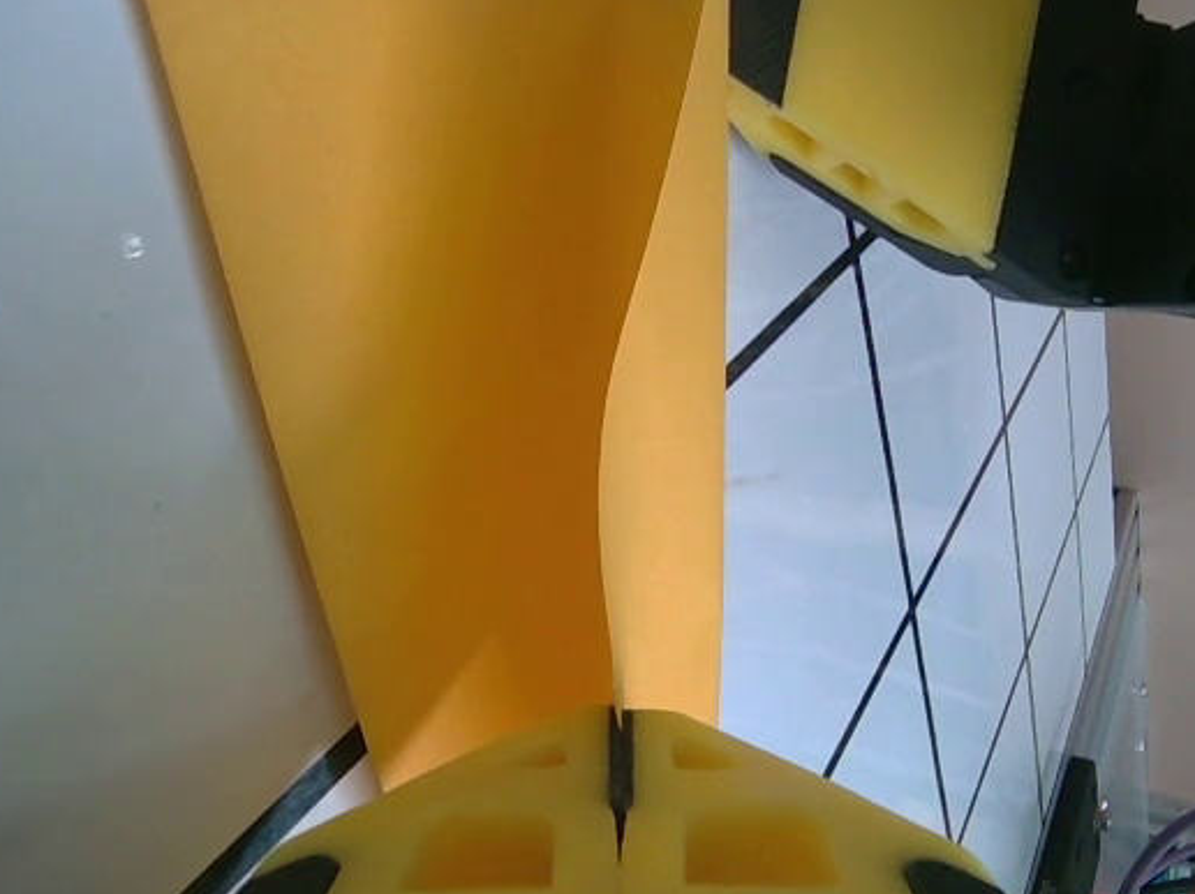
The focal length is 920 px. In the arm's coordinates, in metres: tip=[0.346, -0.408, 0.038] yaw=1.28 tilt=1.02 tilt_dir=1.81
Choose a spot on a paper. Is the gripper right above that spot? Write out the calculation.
Paper: pixel (456, 142)
Spot straight below the gripper: (463, 712)
Error right in the image ~ -0.001 m
Error up in the image ~ 0.066 m
Image right, in the arm's axes = (cos(yaw), sin(yaw)) = (cos(1.28), sin(1.28)) = (0.287, 0.958)
Image up, in the arm's axes = (-sin(yaw), cos(yaw)) = (-0.958, 0.287)
Move = error right * image right + error up * image up = -0.001 * (0.287, 0.958) + 0.066 * (-0.958, 0.287) = (-0.064, 0.018) m
New position = tip + move = (0.346, -0.408) + (-0.064, 0.018) = (0.282, -0.390) m
Length of the move = sqrt((-0.064)**2 + 0.018**2) = 0.066 m
Lined up (within 0.02 m)? 0.066 >= 0.02, so no
